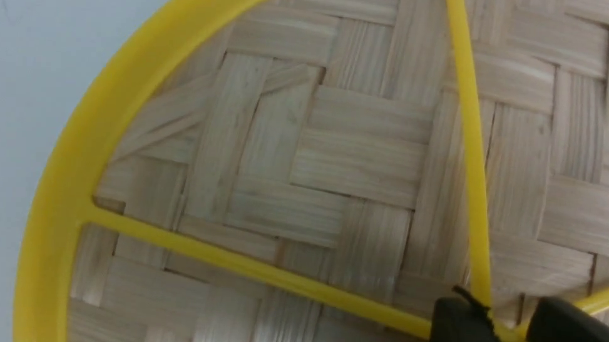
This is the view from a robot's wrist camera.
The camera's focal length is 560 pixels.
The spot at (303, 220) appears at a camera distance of 134 mm.
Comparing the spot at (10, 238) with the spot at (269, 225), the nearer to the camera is the spot at (269, 225).
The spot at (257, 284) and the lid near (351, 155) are 38 mm apart.
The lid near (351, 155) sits 137 mm from the camera.
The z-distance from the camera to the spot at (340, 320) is 130 mm.
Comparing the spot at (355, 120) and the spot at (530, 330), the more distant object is the spot at (355, 120).
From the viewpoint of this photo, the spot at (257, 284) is 132 mm away.
